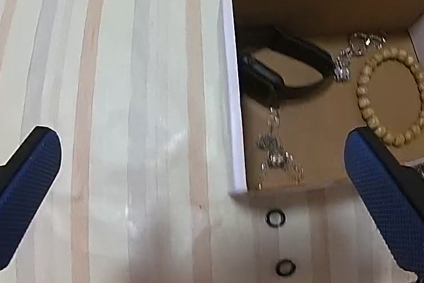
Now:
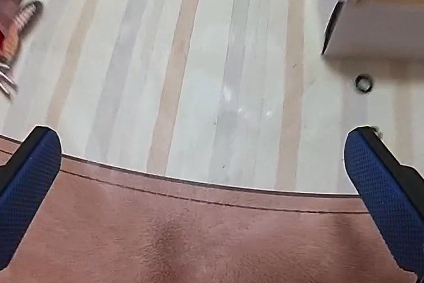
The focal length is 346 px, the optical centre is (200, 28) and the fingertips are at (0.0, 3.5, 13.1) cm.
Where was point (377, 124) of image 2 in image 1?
[291, 256]
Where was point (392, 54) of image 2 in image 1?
[305, 187]
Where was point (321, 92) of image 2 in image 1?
[231, 232]
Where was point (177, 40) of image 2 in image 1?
[75, 184]
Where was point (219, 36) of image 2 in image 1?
[118, 185]
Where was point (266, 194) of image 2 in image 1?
out of view
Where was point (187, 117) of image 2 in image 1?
[100, 267]
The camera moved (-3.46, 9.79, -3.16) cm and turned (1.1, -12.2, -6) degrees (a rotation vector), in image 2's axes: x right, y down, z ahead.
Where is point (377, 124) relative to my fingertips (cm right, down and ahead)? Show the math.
Same point in image 1: (291, 256)
Lens distortion: too large to triangulate
Estimated depth ≈ 20.3 cm
Right of the camera ≈ 11.7 cm
Down from the camera ≈ 6.4 cm
Offset = (right, down, depth) - fingertips = (11.7, 6.4, 20.3) - (0.0, 3.5, 13.1) = (11.7, 2.9, 7.2) cm
Would the fingertips close on that exact spot? no
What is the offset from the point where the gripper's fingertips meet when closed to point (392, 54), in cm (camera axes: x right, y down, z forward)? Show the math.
Same point in image 1: (305, 187)
Lens distortion: too large to triangulate
Estimated depth ≈ 21.5 cm
Right of the camera ≈ 13.4 cm
Down from the camera ≈ 1.9 cm
Offset = (right, down, depth) - fingertips = (13.4, 1.9, 21.5) - (0.0, 3.5, 13.1) = (13.4, -1.6, 8.4) cm
Would the fingertips close on that exact spot? no
